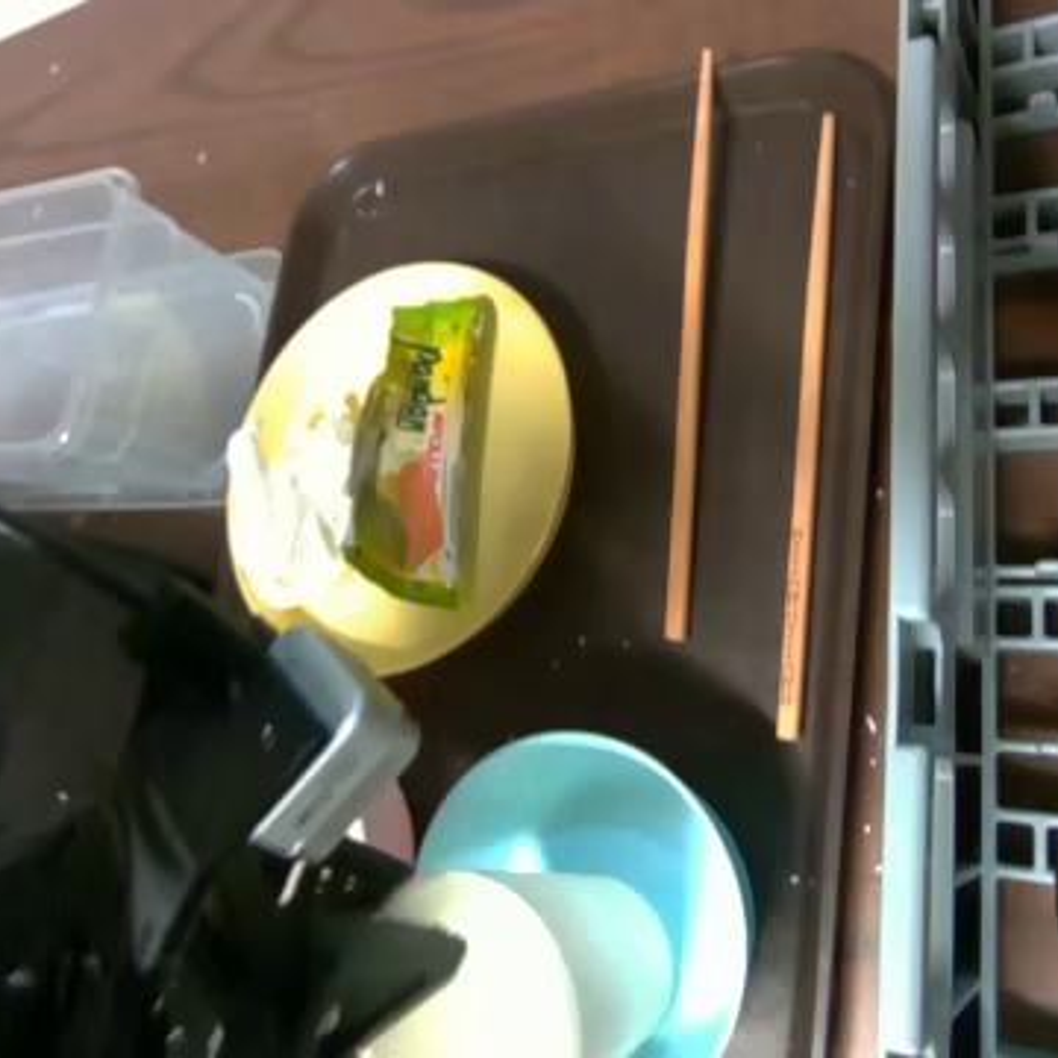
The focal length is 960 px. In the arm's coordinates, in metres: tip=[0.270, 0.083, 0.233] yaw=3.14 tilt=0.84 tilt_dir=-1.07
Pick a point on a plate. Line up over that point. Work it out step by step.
Plate: pixel (401, 633)
Where the gripper would land: (878, 833)
Gap right in the image: about -0.205 m
Gap up in the image: about 0.075 m
Image right, in the arm's axes = (cos(yaw), sin(yaw)) = (cos(3.14), sin(3.14)) = (-1.000, 0.002)
Image up, in the arm's axes = (-sin(yaw), cos(yaw)) = (-0.002, -1.000)
Move = gap right * image right + gap up * image up = -0.205 * (-1.000, 0.002) + 0.075 * (-0.002, -1.000) = (0.205, -0.075) m
New position = tip + move = (0.270, 0.083) + (0.205, -0.075) = (0.475, 0.008) m
Length of the move = sqrt(0.205^2 + (-0.075)^2) = 0.218 m
Lined up before the move (within 0.02 m)? 0.218 >= 0.02, so no
